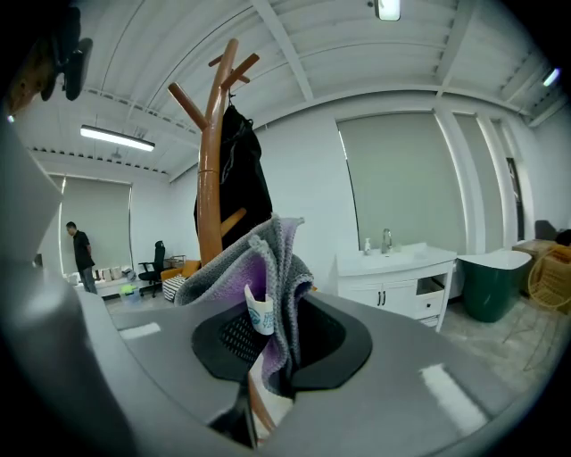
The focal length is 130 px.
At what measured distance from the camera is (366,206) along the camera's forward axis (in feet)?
4.32

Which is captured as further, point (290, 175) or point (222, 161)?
point (290, 175)

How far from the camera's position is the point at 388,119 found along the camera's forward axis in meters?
1.19

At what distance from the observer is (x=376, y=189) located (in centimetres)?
127.7

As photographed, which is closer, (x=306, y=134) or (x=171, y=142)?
(x=306, y=134)

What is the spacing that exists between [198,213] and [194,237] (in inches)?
111.72

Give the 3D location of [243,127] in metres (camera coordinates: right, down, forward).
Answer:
(-0.081, -0.182, 0.218)

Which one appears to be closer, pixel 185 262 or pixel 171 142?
pixel 171 142

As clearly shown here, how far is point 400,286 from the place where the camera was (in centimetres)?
77.0

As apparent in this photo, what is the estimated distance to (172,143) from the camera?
1.80 metres

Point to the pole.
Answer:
(211,178)

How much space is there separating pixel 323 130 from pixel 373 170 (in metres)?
0.78

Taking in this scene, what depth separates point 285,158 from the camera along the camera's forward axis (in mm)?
1662

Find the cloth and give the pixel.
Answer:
[268, 271]

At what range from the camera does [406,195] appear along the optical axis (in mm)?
1156

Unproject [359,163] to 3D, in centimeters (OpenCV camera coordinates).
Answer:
(83.7, -67.3, 134.1)

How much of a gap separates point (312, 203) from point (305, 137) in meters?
0.88

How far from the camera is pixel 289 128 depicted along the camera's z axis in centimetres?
164.1

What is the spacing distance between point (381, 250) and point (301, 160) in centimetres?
137.1
